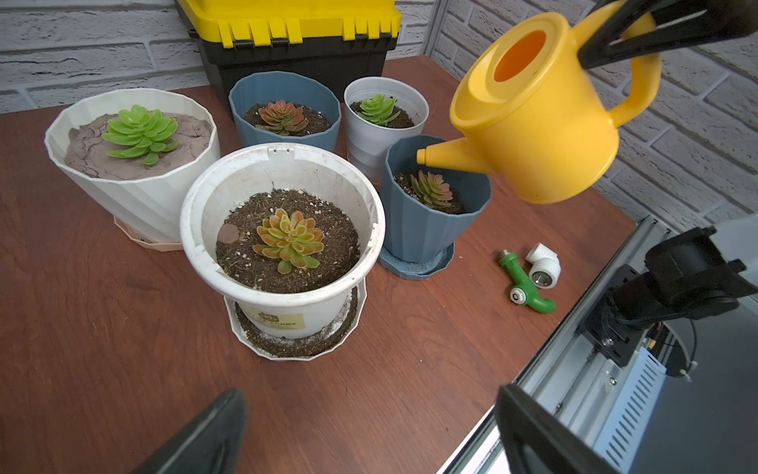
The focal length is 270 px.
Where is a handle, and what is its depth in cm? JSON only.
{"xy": [646, 64], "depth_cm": 18.8}
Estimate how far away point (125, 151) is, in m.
0.262
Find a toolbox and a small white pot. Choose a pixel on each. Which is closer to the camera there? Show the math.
Toolbox: at (327, 40), depth ≈ 45.9 cm
Small white pot: at (267, 166), depth ≈ 27.2 cm
Compare the depths: 27.2 < 45.9
Closer to the camera: small white pot
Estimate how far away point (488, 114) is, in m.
0.201
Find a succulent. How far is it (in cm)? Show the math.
Pixel: (290, 236)
Edges: (260, 236), (323, 248)
Span in the image = √((323 - 260)² + (248 - 236)²) = 64 px
Physical span ≈ 5.7 cm
Depth = focal length · physical span / span in the image = 270 · 5.7 / 64 = 24.0 cm
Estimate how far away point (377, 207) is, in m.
0.249
